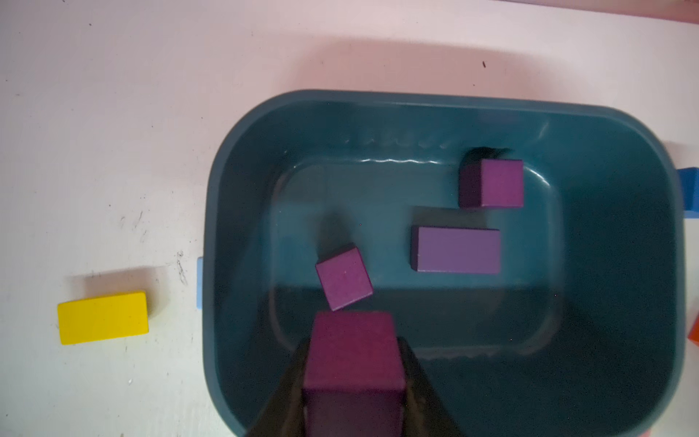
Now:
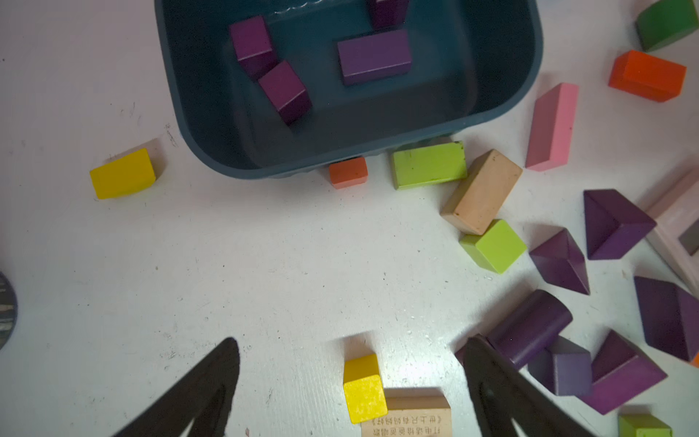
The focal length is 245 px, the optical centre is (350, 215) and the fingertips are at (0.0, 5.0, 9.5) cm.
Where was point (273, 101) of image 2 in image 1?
[328, 297]
